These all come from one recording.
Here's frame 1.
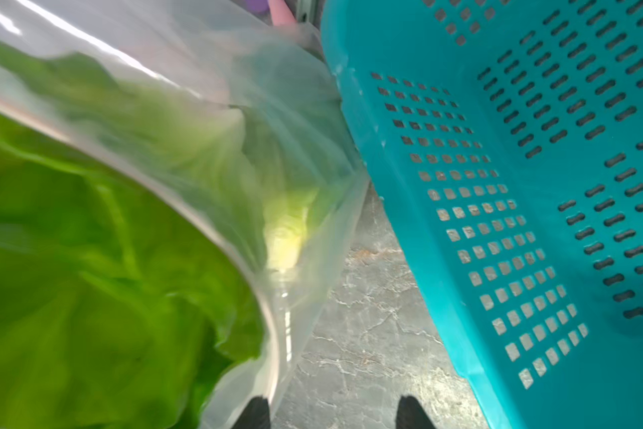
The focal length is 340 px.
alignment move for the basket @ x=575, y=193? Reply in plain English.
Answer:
The move is 0.144 m right and 0.015 m up.
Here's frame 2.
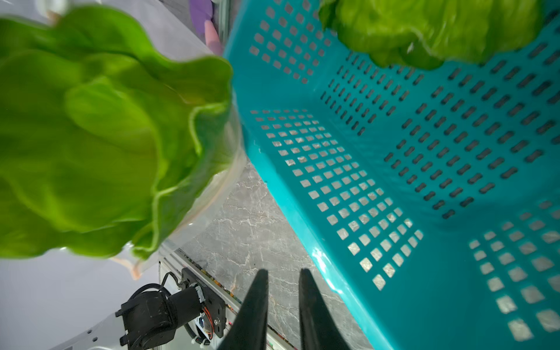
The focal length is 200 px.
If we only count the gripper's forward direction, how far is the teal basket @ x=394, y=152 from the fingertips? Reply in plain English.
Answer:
About 0.111 m.
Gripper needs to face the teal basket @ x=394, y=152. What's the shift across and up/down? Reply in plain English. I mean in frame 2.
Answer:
About 0.105 m right and 0.020 m up.
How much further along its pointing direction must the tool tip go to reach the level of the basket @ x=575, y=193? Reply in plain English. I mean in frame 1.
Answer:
0.125 m.
